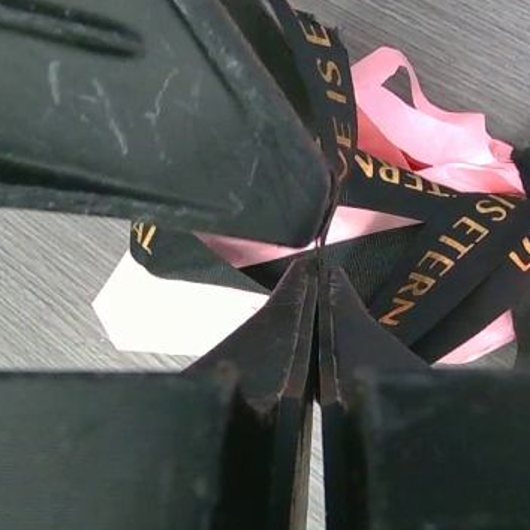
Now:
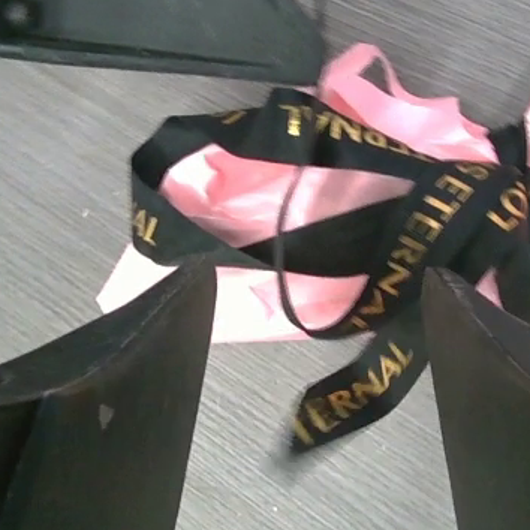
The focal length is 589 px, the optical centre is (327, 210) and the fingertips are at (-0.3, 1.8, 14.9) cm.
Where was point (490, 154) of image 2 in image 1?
[514, 180]
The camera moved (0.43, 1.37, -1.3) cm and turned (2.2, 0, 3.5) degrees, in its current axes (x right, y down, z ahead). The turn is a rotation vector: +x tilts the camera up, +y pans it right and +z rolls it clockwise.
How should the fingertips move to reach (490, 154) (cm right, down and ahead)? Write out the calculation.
In image 1: (514, 180)
Lens distortion: small
Without the rotation = (514, 180) rotated by (-2.2, 0, -3.5) degrees = (512, 191)
Parallax in y = 191 - 154 = 37 px
Pixels from centre = 191 - 210 = -19 px
Depth = (focal length * move down - pixels from centre * move ahead) / parallax = (589 * 1.37 - (-19) * (-1.3)) / 37 = (806.93 - 24.7) / 37 = 782.23 / 37 = 21.1 cm
Right of the camera = (x - centre x) * depth / focal length = (490 - 327) * 21.1 / 589 = 5.8 cm
Down from the camera = (y - centre y) * depth / focal length = (154 - 210) * 21.1 / 589 = -2.0 cm
From the fingertips = (right, down, depth) - fingertips = (5.8, -2.0, 21.1) - (-0.3, 1.8, 14.9) = (6.1, -3.8, 6.2) cm
Would the fingertips close on that exact spot? no
